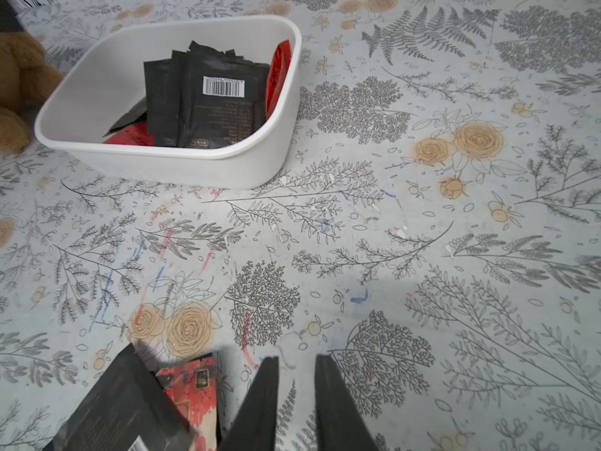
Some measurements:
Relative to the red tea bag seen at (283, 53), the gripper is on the right.
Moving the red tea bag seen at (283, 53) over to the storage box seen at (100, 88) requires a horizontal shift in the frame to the left.
